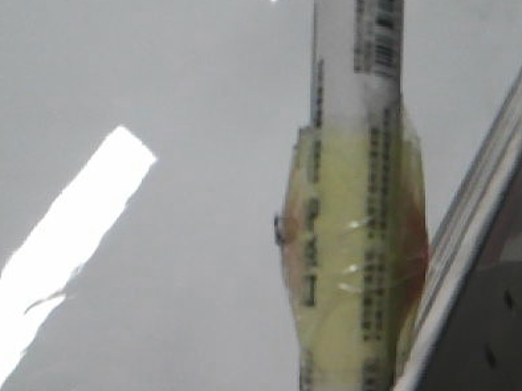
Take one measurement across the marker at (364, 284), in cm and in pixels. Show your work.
Actual size ~ 2.5 cm
Opposite edges: (287, 290), (425, 281)
Apparent size = sqrt((425 - 287)**2 + (290 - 281)**2) = 138 px
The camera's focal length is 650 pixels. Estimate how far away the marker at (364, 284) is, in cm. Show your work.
Depth = focal length * actual size / apparent size = 650 * 2.5 / 138 = 11.8 cm
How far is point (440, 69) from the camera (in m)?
0.32
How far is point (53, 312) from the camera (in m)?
0.23
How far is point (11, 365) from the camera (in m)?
0.22
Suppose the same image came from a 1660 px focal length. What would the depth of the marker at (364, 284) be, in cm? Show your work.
Depth = focal length * actual size / apparent size = 1660 * 2.5 / 138 = 30.1 cm
